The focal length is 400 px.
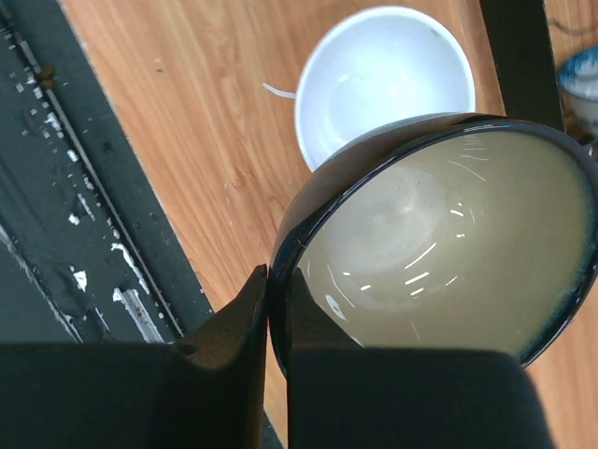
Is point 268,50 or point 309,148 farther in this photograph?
point 268,50

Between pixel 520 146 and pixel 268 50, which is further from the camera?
pixel 268 50

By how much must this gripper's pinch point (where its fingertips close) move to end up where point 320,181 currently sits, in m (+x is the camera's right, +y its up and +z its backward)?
(0.014, 0.032, 0.025)

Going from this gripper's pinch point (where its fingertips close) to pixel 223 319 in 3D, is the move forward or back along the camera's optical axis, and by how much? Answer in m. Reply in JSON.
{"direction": "back", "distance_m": 0.055}

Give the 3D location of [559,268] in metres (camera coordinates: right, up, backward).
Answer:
(0.101, -0.017, -0.156)

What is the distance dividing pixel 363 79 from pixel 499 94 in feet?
0.383

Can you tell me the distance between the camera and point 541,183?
0.143 m

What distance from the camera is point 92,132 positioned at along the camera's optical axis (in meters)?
0.259

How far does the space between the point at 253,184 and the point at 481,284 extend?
171mm

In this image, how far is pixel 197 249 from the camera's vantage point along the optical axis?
29.5 centimetres

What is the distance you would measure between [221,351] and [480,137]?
0.368 ft

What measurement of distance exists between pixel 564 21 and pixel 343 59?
0.628ft

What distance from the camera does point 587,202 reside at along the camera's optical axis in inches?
5.41

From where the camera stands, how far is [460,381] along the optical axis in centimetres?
3.2

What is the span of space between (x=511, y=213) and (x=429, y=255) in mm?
38

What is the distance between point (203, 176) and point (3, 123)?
12.4 cm

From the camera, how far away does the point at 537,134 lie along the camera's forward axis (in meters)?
0.121

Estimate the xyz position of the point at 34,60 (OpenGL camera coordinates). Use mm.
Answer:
(-162, 100, -242)

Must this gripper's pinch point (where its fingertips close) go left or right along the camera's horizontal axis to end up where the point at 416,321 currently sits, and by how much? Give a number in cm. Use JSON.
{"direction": "right", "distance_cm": 6.0}

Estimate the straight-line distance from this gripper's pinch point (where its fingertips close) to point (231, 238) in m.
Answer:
0.156

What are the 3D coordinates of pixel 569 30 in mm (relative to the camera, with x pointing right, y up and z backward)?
(211, 151, -310)

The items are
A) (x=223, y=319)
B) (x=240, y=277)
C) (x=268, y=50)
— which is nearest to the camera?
(x=223, y=319)

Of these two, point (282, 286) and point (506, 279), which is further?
point (506, 279)

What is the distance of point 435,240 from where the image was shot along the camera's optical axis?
6.96 inches

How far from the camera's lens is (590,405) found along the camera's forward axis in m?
0.457

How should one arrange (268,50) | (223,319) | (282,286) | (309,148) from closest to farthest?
1. (223,319)
2. (282,286)
3. (309,148)
4. (268,50)

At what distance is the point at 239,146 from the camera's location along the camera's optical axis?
281 mm
